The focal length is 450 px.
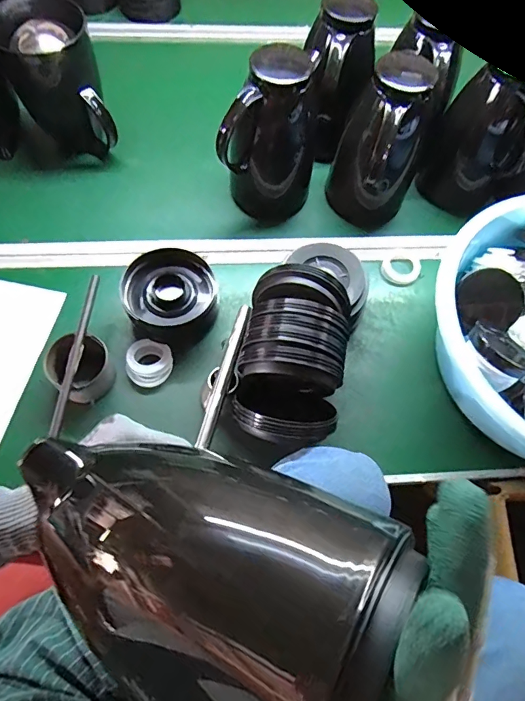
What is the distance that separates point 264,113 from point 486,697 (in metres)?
0.666

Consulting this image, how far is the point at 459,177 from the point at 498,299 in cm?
25.4

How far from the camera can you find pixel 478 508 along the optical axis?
0.183 meters

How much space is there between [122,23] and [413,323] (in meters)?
0.855

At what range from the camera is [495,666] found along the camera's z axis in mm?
382

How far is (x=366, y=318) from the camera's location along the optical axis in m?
0.653

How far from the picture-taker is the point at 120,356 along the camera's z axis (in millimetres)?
611

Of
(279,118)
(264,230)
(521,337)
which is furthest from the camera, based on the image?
(264,230)

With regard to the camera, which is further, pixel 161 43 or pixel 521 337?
pixel 161 43

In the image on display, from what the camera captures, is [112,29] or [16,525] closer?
[16,525]

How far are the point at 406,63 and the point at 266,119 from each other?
21.4 cm

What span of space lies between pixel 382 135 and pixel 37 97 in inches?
20.27

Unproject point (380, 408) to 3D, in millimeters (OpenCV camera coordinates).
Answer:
(159, 78, 607)

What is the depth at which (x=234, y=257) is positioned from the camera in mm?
708

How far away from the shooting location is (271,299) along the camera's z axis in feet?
1.774

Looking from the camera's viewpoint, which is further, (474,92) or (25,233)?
(25,233)

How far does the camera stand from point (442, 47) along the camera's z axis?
61.9 centimetres

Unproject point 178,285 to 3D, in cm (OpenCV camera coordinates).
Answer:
(-11.5, -8.8, 61.4)

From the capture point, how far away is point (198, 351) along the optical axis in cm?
62.4

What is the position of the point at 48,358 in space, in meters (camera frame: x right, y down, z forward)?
(-0.266, 0.010, 0.558)

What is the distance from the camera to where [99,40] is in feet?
2.814

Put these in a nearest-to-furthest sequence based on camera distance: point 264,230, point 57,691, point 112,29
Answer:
point 57,691 < point 264,230 < point 112,29

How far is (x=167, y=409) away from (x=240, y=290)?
0.204 meters
